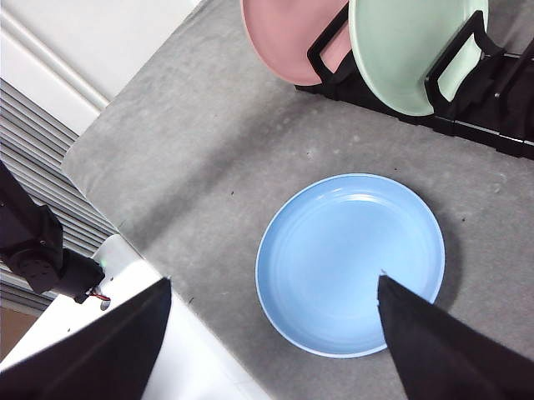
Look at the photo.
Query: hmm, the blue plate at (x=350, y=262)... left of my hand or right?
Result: right
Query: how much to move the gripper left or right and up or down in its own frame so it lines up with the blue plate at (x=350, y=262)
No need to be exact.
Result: right: 0.08 meters, down: 0.14 meters
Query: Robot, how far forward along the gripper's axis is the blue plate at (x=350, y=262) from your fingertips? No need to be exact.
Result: about 0.24 meters
